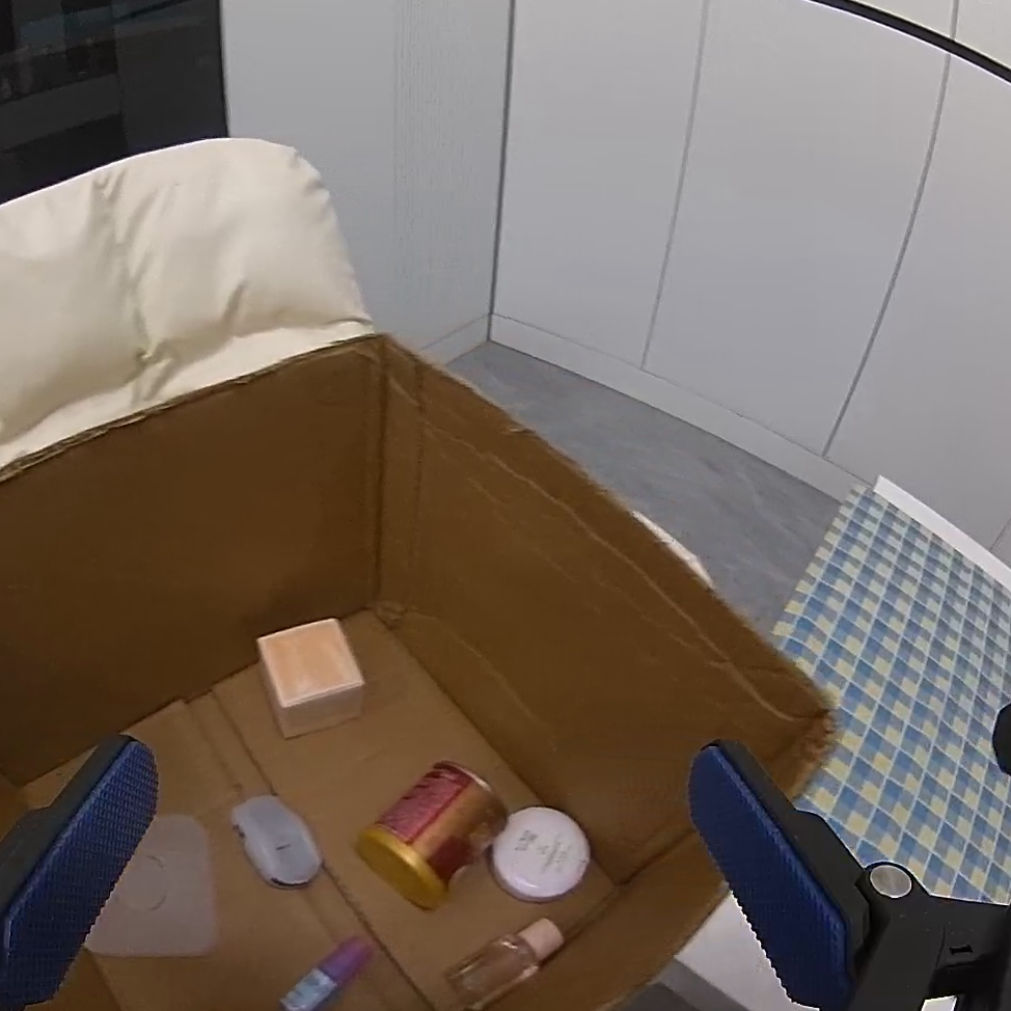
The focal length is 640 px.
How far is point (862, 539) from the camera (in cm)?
47.4
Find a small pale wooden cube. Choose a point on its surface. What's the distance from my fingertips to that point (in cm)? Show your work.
Where the fingertips would meet: pixel (418, 726), depth: about 13.1 cm
Small pale wooden cube: pixel (311, 676), depth: about 36.3 cm
Ahead = object depth - fingertip depth = 36.3 - 13.1 = 23.2 cm
Right of the fingertips: about -6.2 cm
Down from the fingertips: about 3.3 cm
Straight-line distance = sqrt(ahead^2 + right^2 + down^2) = sqrt(23.2^2 + (-6.2)^2 + 3.3^2) = 24.2 cm
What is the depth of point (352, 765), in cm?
37.4
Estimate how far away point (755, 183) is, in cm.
94.5
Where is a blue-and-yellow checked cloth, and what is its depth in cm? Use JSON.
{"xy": [918, 648], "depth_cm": 39.0}
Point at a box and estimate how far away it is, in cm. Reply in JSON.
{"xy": [104, 586], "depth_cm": 29.4}
